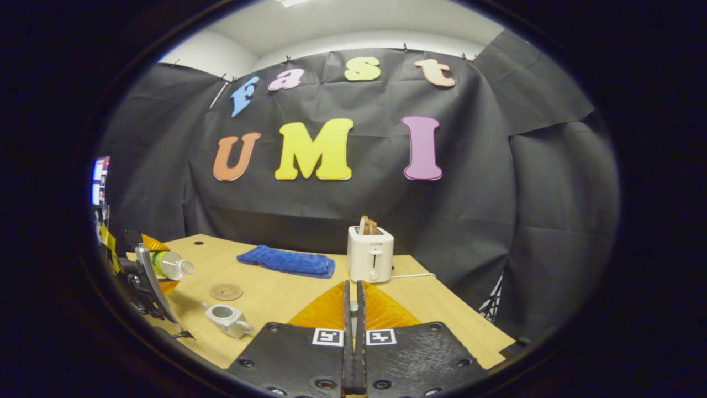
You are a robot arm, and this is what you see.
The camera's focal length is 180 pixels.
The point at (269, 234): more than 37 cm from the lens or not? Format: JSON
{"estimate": true}
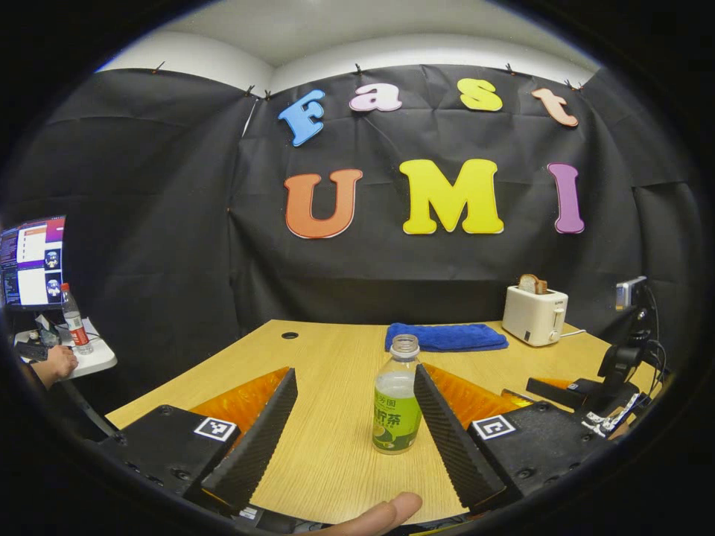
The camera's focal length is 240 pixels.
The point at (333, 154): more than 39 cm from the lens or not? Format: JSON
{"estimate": true}
